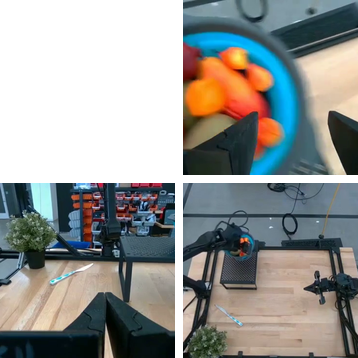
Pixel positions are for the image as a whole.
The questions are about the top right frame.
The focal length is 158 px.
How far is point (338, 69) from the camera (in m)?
0.45
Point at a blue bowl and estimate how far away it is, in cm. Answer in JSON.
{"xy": [289, 104], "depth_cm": 19.0}
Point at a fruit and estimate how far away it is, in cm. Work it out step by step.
Pixel: (213, 97)
Edge pixels: (185, 99), (224, 94)
Span in the image = sqrt((224 - 185)^2 + (99 - 94)^2) = 39 px
Real span ≈ 3.9 cm
Depth = focal length * real span / span in the image = 158 * 3.9 / 39 = 15.8 cm
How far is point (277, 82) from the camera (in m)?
0.20
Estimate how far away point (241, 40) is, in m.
0.20
